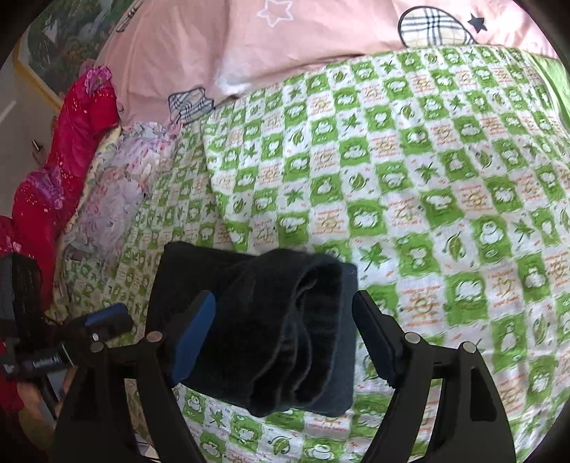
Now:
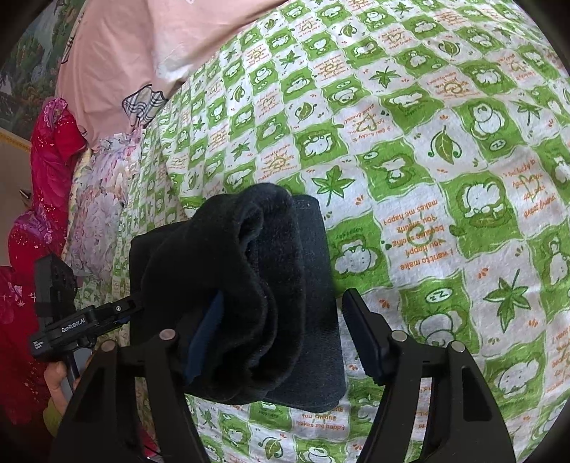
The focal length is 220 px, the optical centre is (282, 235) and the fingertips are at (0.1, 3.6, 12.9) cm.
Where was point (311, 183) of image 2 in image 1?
[357, 251]
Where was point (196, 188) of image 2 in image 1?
[242, 215]
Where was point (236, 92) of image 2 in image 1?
[294, 135]
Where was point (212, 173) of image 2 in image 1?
[263, 209]
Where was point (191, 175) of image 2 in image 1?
[237, 199]
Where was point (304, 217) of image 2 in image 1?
[348, 280]
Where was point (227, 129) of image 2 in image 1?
[281, 168]
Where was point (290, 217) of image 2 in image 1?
[339, 281]
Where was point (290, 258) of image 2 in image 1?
[332, 311]
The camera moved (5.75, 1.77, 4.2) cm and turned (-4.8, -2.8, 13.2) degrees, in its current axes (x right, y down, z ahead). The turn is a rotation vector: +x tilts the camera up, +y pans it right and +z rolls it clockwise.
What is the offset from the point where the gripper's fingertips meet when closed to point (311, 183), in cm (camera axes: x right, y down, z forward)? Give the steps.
Match in image 1: (357, 251)
Lens distortion: small
Corrected for the turn = (357, 251) rotated by (4.8, 2.8, -13.2) degrees = (369, 214)
Parallax in x = 369 − 311 = 58 px
Pixels from centre = 369 − 282 = 87 px
Depth = (focal length × move right − pixels from centre × move ahead) ÷ parallax = (220 × 5.75 − 87 × 4.2) ÷ 58 = (1265 − 365.4) ÷ 58 = 899.6 ÷ 58 = 15.5 cm
Right of the camera = (x − centre x) × depth ÷ focal length = (311 − 282) × 15.5 ÷ 220 = 2.0 cm
Down from the camera = (y − centre y) × depth ÷ focal length = (183 − 235) × 15.5 ÷ 220 = -3.7 cm
From the fingertips = (right, down, depth) − fingertips = (2.0, -3.7, 15.5) − (0.1, 3.6, 12.9) = (1.9, -7.3, 2.6) cm
Between the fingers? no
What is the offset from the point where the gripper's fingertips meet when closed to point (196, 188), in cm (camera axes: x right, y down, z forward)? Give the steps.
Match in image 1: (242, 215)
Lens distortion: too large to triangulate
Estimated depth ≈ 25.0 cm
Right of the camera ≈ -10.6 cm
Down from the camera ≈ -5.7 cm
From the fingertips = (right, down, depth) − fingertips = (-10.6, -5.7, 25.0) − (0.1, 3.6, 12.9) = (-10.7, -9.3, 12.1) cm
Between the fingers? no
